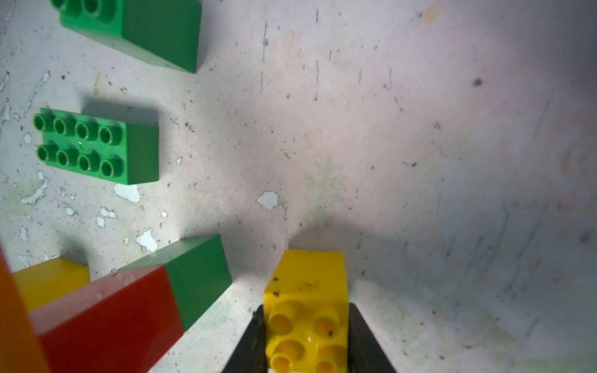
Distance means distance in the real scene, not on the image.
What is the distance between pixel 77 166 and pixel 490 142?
21.5 cm

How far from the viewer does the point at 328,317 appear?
2.96 inches

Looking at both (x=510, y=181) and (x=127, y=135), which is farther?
(x=127, y=135)

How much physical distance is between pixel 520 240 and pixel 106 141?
0.208m

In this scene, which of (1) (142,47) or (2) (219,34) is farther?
(2) (219,34)

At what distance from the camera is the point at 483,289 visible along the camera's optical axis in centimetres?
10.0

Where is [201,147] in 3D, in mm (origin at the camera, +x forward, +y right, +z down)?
(124, -59, -25)

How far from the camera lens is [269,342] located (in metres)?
0.080

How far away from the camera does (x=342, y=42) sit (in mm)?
98

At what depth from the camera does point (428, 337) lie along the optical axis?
10.9cm

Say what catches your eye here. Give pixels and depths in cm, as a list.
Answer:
- yellow brick (307, 277): 8.9 cm

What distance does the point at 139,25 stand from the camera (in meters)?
0.085

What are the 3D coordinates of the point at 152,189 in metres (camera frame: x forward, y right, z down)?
(0.137, -0.097, -0.002)

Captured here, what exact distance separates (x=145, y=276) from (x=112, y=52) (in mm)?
131

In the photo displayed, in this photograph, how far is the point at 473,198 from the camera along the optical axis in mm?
95

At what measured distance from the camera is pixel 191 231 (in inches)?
5.31

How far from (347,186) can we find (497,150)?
0.065 metres
